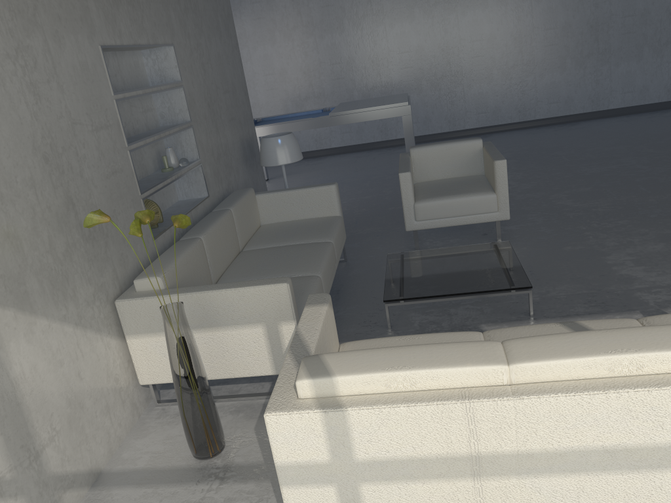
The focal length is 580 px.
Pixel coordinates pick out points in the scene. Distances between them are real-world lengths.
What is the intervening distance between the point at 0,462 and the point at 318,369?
3.66 ft

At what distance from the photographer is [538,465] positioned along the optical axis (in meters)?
1.51

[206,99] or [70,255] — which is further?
[206,99]

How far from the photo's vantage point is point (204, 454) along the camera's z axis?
2348 millimetres

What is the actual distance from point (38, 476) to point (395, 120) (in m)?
7.37

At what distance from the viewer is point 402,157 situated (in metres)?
4.67

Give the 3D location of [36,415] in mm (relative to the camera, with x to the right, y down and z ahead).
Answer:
(-1058, 580, 2055)

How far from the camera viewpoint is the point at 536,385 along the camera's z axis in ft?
4.89

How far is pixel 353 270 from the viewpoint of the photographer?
4133 millimetres

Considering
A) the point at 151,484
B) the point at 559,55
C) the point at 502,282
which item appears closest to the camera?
the point at 151,484

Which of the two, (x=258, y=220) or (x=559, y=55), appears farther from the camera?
(x=559, y=55)

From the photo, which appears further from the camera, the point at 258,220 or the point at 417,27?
the point at 417,27

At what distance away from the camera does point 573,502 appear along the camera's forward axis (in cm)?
154

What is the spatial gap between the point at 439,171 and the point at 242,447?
296 centimetres

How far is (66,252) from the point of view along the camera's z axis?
2327 millimetres

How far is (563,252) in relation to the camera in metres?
3.84

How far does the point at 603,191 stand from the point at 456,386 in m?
4.05

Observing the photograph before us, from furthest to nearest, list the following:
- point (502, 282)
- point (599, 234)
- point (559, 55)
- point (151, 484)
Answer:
point (559, 55) > point (599, 234) > point (502, 282) > point (151, 484)

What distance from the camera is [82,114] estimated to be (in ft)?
8.34

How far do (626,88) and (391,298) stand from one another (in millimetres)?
6728

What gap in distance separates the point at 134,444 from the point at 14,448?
667mm

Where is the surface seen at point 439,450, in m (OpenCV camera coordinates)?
(0.27, 0.53, 1.53)

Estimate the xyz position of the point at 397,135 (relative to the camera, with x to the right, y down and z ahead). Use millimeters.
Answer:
(924, -1726, 8673)
